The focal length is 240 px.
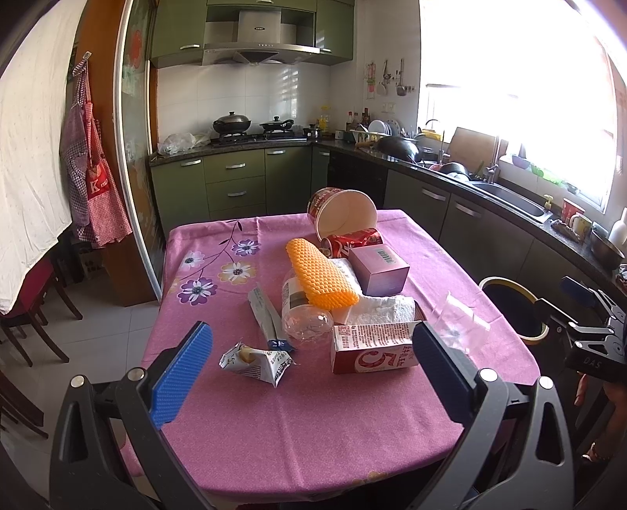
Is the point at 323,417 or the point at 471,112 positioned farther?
the point at 471,112

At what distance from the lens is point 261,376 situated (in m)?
0.246

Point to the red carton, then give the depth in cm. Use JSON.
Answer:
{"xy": [372, 349], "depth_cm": 23.5}

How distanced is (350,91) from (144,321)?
94.75 inches

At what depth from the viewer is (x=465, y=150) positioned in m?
1.104

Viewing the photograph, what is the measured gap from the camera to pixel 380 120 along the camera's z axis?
155.4cm

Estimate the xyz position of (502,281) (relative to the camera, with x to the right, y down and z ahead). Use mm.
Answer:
(502, 65, 487)

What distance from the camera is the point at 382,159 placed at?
1139 millimetres

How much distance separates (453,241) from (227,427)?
3.255 ft

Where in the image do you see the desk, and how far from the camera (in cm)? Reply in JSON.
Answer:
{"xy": [313, 423], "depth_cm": 20.6}

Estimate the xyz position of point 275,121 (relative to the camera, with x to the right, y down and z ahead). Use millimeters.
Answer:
(-303, -1145, 1795)

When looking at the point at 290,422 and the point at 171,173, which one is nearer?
the point at 290,422

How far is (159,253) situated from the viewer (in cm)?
142.2

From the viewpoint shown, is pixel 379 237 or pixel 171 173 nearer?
pixel 379 237

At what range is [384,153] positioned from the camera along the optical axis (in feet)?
3.929

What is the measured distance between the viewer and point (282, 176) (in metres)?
1.794

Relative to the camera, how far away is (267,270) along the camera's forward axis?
1.420 ft

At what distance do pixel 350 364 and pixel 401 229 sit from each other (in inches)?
16.70

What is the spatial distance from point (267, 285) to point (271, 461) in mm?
274
